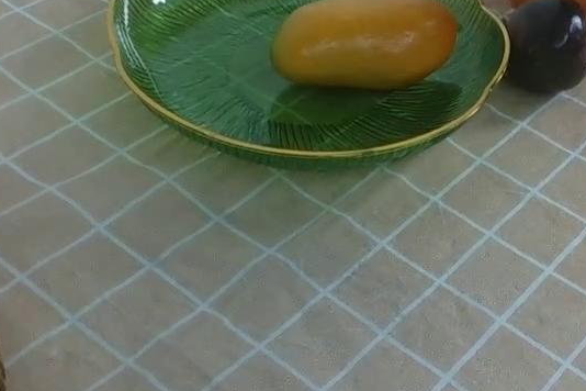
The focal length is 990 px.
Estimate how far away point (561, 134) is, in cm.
65.4
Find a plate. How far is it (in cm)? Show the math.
Pixel: (198, 14)
Opposite edges: (116, 63), (506, 32)
Size in pixels = √((506 − 116)² + (63 − 32)²) = 391 px
Physical size ≈ 24.6 cm
Depth = focal length × physical size / size in pixels = 990 × 24.6 / 391 = 62.3 cm
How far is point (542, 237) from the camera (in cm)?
57.7
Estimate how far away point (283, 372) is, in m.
0.481
